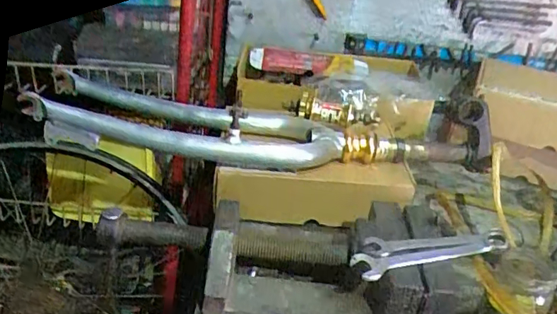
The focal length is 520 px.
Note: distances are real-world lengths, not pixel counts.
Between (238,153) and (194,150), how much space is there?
5.6cm

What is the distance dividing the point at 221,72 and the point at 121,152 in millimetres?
289

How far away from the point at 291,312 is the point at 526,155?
0.521m

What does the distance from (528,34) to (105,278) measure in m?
0.913

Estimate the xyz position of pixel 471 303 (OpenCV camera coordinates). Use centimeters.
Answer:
(23.5, 17.8, 62.9)

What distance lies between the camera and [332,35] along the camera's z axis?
986mm

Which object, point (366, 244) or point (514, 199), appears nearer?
point (366, 244)

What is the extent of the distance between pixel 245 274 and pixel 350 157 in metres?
0.244

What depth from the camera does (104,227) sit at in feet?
1.790

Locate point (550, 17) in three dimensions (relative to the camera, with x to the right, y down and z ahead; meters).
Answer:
(0.517, -0.265, 0.981)

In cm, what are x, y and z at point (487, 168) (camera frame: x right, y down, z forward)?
(29.2, 1.6, 72.4)

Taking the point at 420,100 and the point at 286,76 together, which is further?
the point at 286,76

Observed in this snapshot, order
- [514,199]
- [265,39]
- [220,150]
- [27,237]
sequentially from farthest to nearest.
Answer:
[265,39] → [27,237] → [514,199] → [220,150]

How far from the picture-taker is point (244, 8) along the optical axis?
0.973 metres

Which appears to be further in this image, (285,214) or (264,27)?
(264,27)

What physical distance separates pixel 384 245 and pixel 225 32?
631 millimetres

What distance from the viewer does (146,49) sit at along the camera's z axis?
85.1 centimetres

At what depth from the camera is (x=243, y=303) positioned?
20.71 inches

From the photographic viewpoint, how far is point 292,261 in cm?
56.5

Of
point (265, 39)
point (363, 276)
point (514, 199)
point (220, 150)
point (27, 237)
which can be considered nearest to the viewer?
point (363, 276)

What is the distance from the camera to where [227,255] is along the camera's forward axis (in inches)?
20.30

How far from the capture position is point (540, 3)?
96.5 centimetres

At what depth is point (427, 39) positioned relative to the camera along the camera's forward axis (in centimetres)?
99.2
